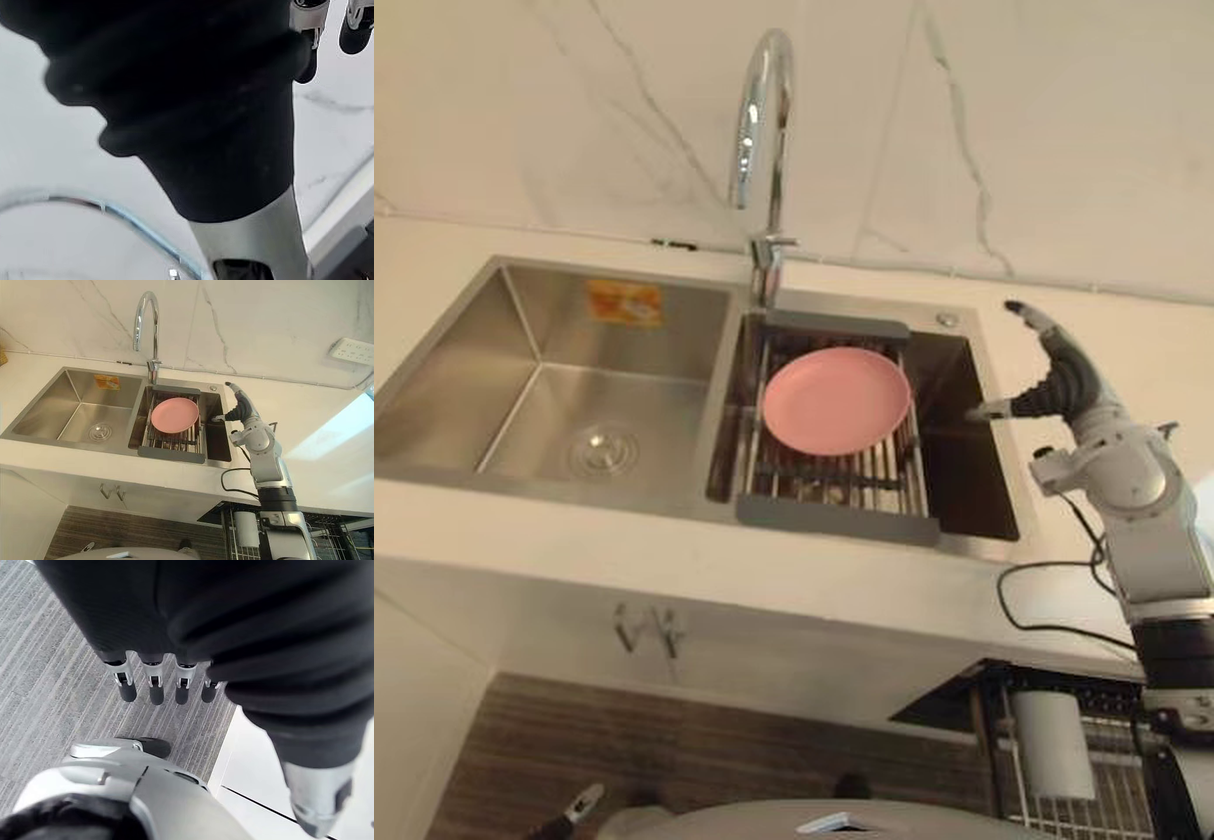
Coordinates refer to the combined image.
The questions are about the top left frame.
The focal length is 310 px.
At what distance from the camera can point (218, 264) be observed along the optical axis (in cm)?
6.6

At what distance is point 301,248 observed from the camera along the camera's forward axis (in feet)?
0.224

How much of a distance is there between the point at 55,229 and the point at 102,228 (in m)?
0.069

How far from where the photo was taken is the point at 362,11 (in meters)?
0.163

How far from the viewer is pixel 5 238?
0.476m

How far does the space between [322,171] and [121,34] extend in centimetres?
50.7

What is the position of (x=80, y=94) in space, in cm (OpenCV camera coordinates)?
(-1.7, -0.7, 5.2)

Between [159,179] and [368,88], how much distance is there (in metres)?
0.506

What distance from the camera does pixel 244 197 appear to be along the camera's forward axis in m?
0.057

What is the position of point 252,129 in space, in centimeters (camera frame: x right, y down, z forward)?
(1.1, -0.2, 5.2)

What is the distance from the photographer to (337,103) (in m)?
0.476

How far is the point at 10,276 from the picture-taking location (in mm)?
493

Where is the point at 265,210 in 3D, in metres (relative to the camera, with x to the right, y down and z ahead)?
(0.016, 0.014, 0.059)

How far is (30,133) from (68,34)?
44.1cm

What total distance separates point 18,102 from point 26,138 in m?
0.047

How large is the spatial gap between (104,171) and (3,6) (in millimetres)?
417

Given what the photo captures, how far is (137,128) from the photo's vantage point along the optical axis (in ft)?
0.170

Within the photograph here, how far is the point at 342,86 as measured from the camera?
1.542 feet
